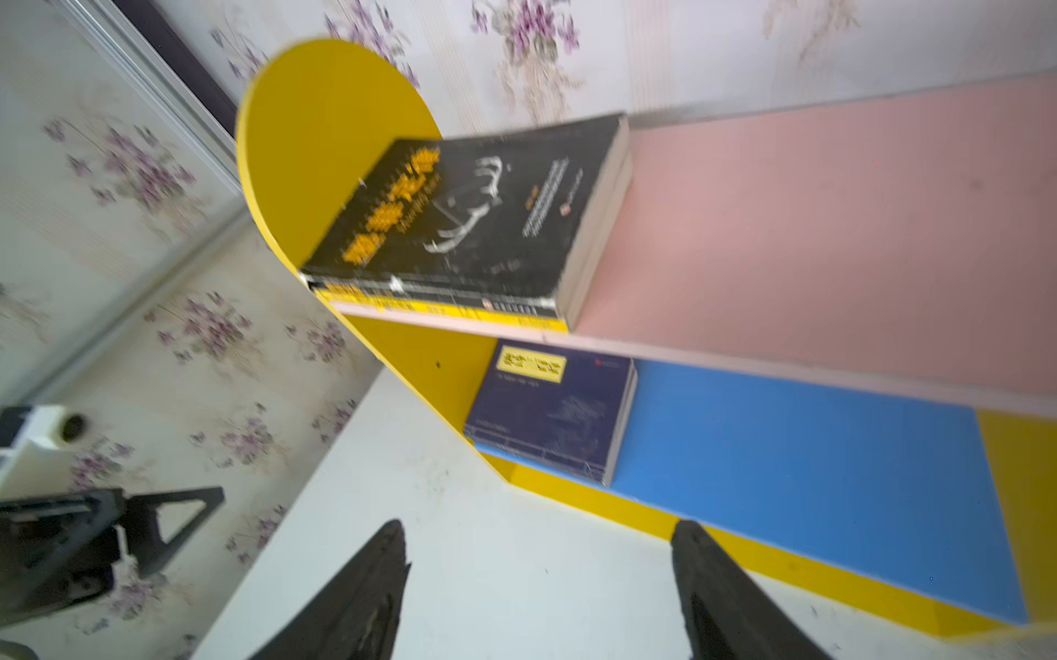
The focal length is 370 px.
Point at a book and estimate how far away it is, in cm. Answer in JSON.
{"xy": [552, 404], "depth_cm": 43.8}
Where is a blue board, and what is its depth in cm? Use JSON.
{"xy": [849, 477], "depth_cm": 34.0}
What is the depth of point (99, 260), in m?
0.506
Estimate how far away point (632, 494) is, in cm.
39.2
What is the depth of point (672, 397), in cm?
44.0
